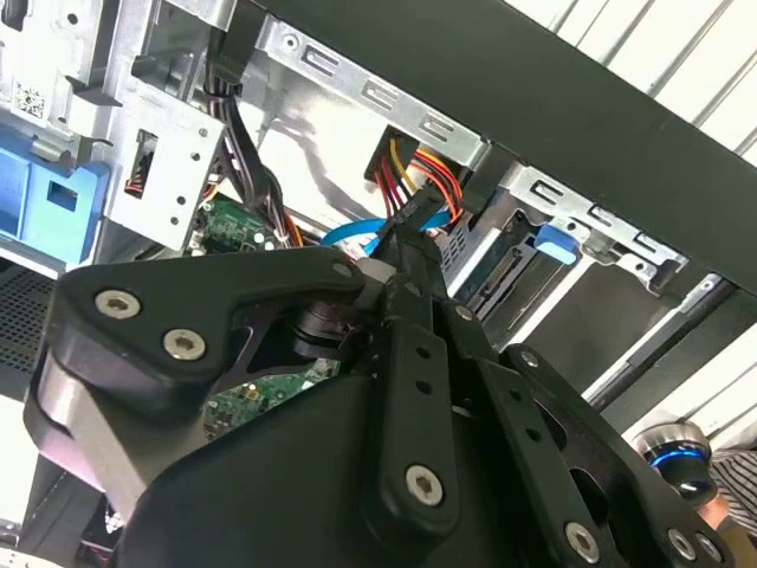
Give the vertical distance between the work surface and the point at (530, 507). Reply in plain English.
The point at (530, 507) is 292 mm above the work surface.

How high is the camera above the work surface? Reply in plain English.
The camera is 337 mm above the work surface.

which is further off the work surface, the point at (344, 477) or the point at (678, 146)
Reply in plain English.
Of the point at (344, 477) and the point at (678, 146), the point at (344, 477) is higher.

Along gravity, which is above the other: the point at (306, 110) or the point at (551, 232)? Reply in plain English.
Of the point at (306, 110) and the point at (551, 232), the point at (551, 232) is higher.

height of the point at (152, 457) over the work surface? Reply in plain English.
Measured up from the work surface, the point at (152, 457) is at 295 mm.

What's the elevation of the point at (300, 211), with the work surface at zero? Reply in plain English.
Relative to the work surface, the height of the point at (300, 211) is 0 mm.

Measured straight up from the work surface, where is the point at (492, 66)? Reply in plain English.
Relative to the work surface, the height of the point at (492, 66) is 176 mm.

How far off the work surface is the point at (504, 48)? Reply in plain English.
The point at (504, 48) is 176 mm above the work surface.

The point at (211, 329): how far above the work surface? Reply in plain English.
Measured up from the work surface, the point at (211, 329) is at 276 mm.

